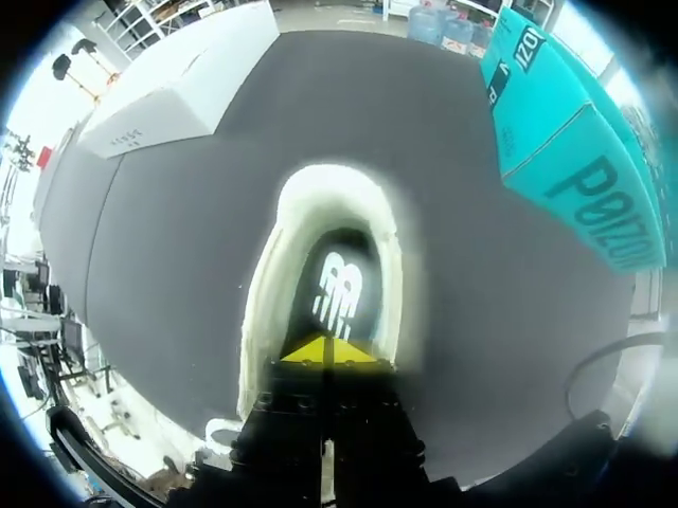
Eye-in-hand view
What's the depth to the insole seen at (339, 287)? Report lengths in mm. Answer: 144 millimeters
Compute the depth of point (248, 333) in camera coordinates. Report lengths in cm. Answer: 10.5 centimeters
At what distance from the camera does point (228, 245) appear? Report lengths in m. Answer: 0.203 meters
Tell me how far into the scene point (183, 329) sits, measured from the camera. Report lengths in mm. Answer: 197 millimeters
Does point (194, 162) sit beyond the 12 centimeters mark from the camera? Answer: Yes
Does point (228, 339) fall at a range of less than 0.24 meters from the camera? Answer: Yes
